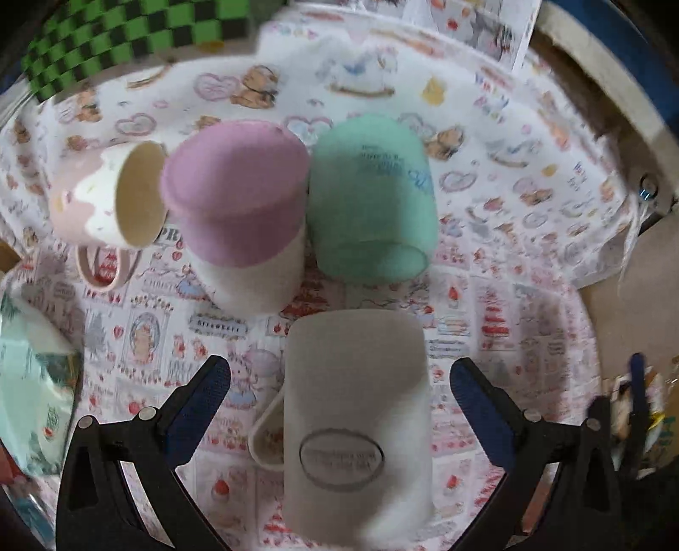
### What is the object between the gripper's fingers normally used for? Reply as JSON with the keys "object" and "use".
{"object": "white mug", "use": "holding drinks"}

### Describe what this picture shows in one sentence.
A black two-fingered gripper is over a white mug lying on a cloth printed with cartoon pictures, with a pink and white cup, a mint green cup and a small pink mug nearby.

### ok so the point at column 509, row 305 and point column 401, row 238, which one is further away from the camera in this shot
point at column 509, row 305

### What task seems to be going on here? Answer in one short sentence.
The gripper seems to be reaching to pick up a mug.

